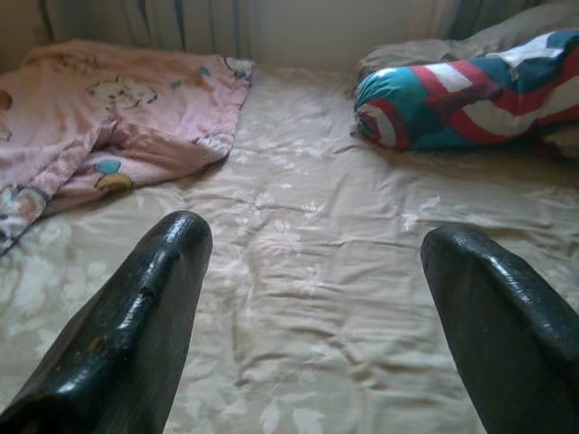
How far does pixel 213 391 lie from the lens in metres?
0.402

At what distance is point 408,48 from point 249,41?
0.571 m

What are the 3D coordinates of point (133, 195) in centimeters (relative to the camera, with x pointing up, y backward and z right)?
(3.8, -66.6, -29.1)

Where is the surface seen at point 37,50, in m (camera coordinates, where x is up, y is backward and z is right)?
(0.498, -1.081, -0.760)

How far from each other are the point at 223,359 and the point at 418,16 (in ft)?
3.930

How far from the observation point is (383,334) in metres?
0.485

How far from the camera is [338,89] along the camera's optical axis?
1196 millimetres

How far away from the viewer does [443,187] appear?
31.07 inches

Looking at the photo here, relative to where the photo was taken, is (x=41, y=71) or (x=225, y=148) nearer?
(x=225, y=148)

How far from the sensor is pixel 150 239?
3.28 inches

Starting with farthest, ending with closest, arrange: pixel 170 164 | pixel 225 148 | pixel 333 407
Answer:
pixel 225 148 → pixel 170 164 → pixel 333 407

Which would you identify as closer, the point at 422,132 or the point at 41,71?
the point at 422,132

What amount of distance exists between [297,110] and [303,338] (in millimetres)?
732

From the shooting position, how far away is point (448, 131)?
2.772 feet

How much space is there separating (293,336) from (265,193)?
32.6 cm

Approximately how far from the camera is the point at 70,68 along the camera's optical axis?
40.61 inches

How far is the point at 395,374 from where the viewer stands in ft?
1.444

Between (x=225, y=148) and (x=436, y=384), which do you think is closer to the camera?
(x=436, y=384)

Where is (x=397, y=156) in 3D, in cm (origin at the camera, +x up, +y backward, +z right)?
(14.3, -87.4, 25.4)

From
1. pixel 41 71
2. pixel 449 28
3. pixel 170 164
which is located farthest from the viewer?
pixel 449 28

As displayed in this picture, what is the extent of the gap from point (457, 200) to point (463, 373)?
744mm

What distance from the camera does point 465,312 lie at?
81 mm

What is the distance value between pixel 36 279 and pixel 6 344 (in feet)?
0.318
